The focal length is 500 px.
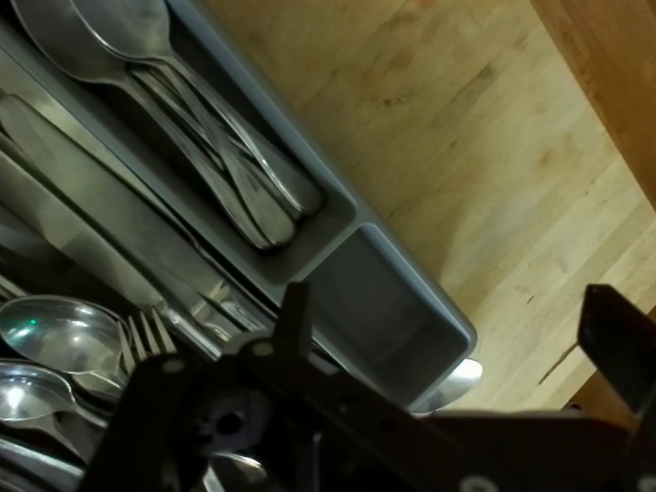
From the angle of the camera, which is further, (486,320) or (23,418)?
(486,320)

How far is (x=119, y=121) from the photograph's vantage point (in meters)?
0.239

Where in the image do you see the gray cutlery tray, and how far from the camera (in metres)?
(378, 320), 0.331 metres

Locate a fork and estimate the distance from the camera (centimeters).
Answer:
[148,342], 25.7 centimeters

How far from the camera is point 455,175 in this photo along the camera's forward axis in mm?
329

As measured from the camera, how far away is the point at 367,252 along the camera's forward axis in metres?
0.309

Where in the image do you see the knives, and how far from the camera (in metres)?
[106, 195], 0.244 metres

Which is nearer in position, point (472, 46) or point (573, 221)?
point (472, 46)

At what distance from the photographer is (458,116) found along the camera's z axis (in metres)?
0.319

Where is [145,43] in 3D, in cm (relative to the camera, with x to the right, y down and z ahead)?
(-8.0, -9.0, 22.6)

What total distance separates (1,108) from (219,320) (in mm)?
138

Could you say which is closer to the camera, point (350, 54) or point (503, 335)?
point (350, 54)

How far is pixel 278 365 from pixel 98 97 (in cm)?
18.6

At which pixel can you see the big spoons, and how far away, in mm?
(132, 26), 221 mm

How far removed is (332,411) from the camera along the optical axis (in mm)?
87

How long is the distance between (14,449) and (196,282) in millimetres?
125

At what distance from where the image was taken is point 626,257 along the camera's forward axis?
1.286 ft

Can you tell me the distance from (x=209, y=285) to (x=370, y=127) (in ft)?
0.437

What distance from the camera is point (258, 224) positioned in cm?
26.9

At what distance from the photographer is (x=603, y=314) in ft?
0.464

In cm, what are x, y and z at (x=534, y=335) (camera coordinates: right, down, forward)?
(16.0, 6.9, 38.2)
